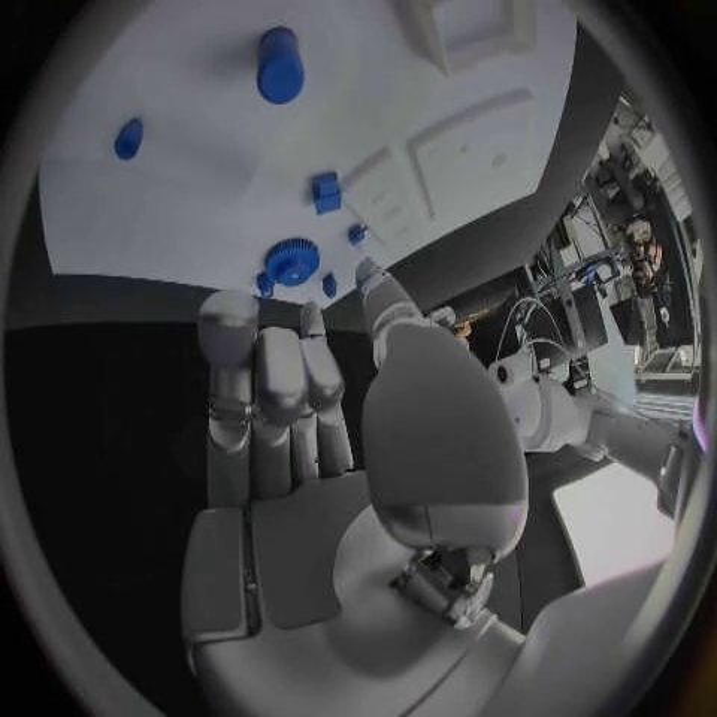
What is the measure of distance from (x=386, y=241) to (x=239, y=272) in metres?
0.180

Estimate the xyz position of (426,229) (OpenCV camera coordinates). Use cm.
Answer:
(9.7, -13.6, 23.6)

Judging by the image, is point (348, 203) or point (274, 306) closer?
point (348, 203)

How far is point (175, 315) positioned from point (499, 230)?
536 mm

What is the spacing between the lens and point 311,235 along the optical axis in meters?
0.192

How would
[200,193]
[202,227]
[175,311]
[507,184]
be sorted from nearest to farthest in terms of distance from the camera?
1. [200,193]
2. [202,227]
3. [507,184]
4. [175,311]

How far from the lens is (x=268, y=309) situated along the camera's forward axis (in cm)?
31.4

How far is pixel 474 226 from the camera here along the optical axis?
0.256 m

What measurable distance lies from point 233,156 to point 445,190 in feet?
0.636

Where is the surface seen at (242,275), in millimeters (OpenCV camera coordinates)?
(-128, -76, 206)

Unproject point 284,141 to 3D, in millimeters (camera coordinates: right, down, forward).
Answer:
(-44, -111, 96)

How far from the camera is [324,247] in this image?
0.219 m

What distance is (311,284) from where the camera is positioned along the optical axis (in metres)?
0.288

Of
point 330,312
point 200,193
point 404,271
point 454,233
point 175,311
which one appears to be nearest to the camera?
point 200,193

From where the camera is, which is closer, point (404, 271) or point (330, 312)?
point (404, 271)

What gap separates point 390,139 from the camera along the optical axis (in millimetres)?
115

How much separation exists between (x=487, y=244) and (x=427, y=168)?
0.917 feet

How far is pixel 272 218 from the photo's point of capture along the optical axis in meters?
0.154

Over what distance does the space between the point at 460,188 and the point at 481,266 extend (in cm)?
34.8

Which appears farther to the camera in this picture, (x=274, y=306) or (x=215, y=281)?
(x=274, y=306)

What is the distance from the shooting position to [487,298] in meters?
1.282

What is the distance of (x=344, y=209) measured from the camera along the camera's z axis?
17.4 centimetres

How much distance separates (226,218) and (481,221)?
332 mm
